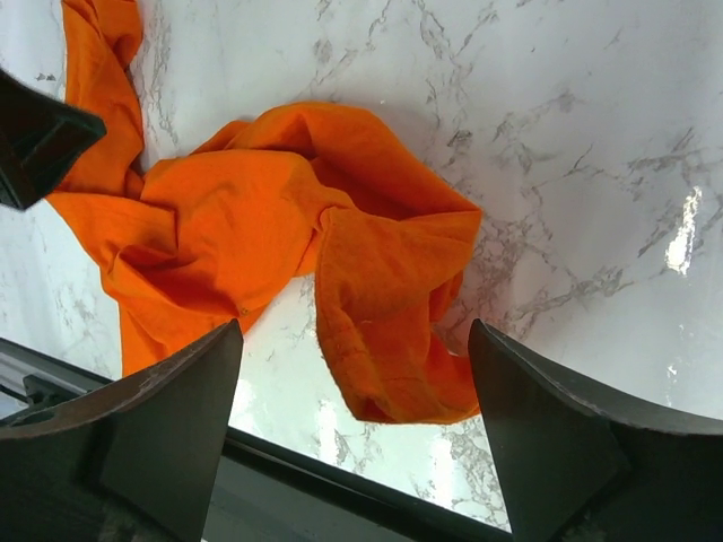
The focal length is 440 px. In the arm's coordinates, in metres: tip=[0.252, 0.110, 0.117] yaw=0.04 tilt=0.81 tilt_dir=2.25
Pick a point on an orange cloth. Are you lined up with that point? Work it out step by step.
Orange cloth: at (307, 189)
Where the gripper would land if lowered vertically: (443, 279)
Offset right in the picture ≈ -0.019 m
Offset up in the picture ≈ 0.048 m
Picture right, in the arm's axes = (cos(yaw), sin(yaw)) = (cos(0.04), sin(0.04)) = (0.999, 0.040)
Picture up, in the arm's axes = (-sin(yaw), cos(yaw)) = (-0.040, 0.999)
Move = offset right × picture right + offset up × picture up = -0.019 × (0.999, 0.040) + 0.048 × (-0.040, 0.999) = (-0.021, 0.047) m
Target = tip + move = (0.252, 0.110) + (-0.021, 0.047) = (0.231, 0.157) m
Length of the move = √((-0.021)² + 0.047²) = 0.051 m
Lined up (within 0.02 m)? 0.051 ≥ 0.02, so no
